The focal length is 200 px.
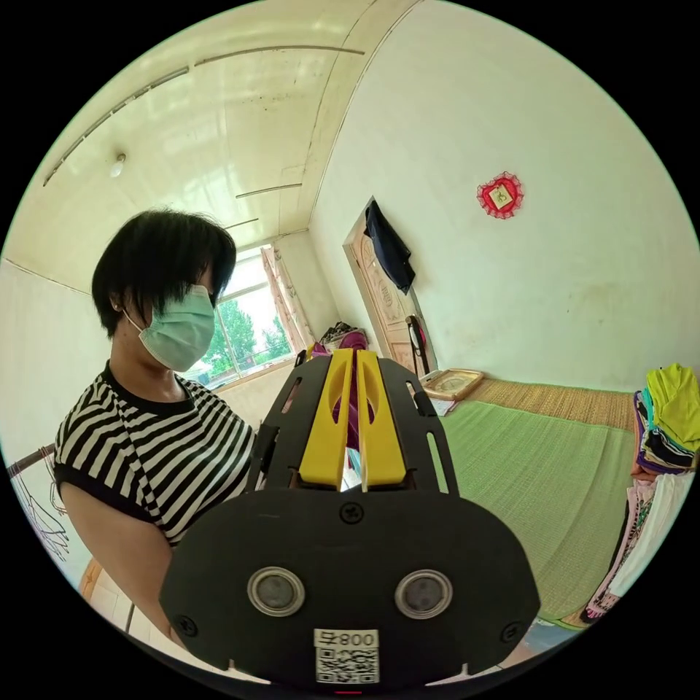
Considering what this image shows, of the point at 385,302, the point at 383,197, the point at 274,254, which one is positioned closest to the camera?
the point at 383,197

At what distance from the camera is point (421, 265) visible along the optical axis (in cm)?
158.3

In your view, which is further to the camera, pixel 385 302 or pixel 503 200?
pixel 385 302

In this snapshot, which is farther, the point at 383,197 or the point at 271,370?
the point at 271,370

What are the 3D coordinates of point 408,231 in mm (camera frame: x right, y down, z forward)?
(464, -1045, 1506)

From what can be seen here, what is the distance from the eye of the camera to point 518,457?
64.8 centimetres

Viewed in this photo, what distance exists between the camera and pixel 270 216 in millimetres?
2831

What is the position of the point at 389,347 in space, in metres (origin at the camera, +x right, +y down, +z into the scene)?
(0.525, -0.123, 2.943)

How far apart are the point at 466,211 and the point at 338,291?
9.346ft

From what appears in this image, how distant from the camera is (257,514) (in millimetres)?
42

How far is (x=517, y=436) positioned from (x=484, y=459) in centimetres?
21.4

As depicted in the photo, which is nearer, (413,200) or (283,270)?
(413,200)

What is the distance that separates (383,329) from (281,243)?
107.32 inches

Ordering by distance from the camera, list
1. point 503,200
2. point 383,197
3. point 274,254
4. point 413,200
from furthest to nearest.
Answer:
point 274,254, point 383,197, point 413,200, point 503,200

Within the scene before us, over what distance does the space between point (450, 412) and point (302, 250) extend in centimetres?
388.5

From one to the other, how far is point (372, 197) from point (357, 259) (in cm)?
106.3

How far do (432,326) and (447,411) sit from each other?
85.0 centimetres

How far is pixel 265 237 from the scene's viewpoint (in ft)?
11.309

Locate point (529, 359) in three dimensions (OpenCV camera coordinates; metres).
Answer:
(1.114, 0.020, 1.011)

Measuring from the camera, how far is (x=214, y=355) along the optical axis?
12.106 ft

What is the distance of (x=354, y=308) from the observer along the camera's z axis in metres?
3.351

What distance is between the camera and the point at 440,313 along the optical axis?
1.644m

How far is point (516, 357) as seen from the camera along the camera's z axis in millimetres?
1104
